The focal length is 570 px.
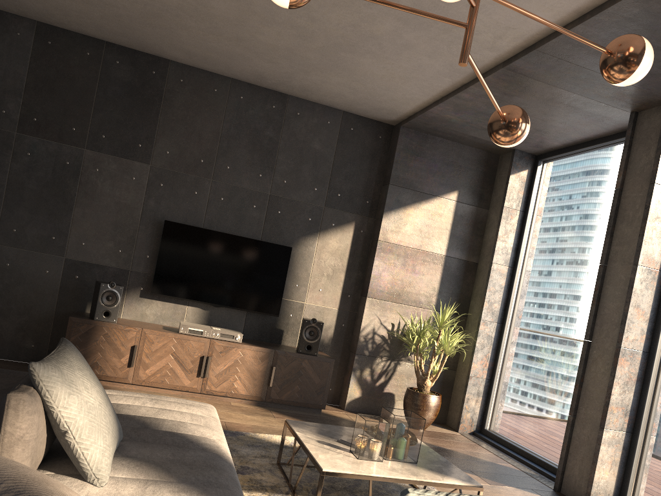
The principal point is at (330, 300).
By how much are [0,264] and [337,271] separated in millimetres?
3170

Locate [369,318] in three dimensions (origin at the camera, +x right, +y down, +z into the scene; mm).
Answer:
(407, 185, 5948)

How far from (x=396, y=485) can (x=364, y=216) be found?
3116 mm

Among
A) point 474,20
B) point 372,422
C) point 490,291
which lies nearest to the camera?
point 474,20

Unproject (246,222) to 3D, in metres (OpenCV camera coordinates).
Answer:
(-0.85, -0.78, 5.72)

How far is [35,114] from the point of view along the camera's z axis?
202 inches

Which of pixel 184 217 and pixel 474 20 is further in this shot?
pixel 184 217

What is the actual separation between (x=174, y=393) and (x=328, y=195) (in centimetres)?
251

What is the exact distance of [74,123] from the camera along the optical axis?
17.2 ft

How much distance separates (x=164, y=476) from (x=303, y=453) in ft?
6.40

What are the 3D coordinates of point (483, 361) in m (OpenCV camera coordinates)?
(1.61, 0.65, 5.98)

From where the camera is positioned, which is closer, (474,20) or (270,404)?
(474,20)

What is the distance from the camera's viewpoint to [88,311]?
538 centimetres

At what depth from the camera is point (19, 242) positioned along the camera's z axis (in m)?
5.18

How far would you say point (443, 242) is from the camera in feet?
20.1

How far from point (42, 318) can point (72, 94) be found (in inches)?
81.6

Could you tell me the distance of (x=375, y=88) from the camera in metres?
5.13

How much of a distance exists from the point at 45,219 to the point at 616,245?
488 centimetres

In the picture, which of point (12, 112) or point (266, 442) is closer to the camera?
point (266, 442)

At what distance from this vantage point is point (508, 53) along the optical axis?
3966 mm

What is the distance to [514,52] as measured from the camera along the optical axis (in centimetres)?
394

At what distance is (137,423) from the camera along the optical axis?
2776 millimetres

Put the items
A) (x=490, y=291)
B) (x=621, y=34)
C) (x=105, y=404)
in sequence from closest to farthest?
1. (x=105, y=404)
2. (x=621, y=34)
3. (x=490, y=291)
